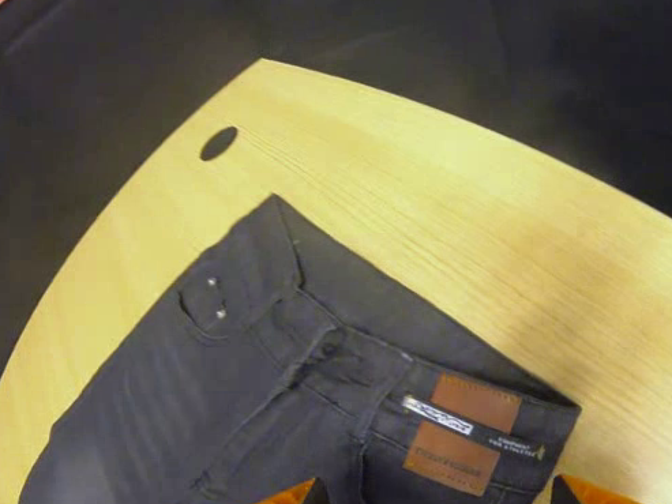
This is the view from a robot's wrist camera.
Between the table at (588, 266) and point (530, 2), which is at greater depth?
The more distant is point (530, 2).
Estimate how far from the lens point (166, 278) is. In m, please.
It's 0.432 metres away.
Need depth of point (431, 319) from the camera. In m, please.
0.266 metres or so.
How far off is point (634, 169) from whoever took this picture (m)?
Somewhere near 0.764 metres.
What is the depth value of point (593, 303) (m)?
Roughly 0.221 metres from the viewpoint.
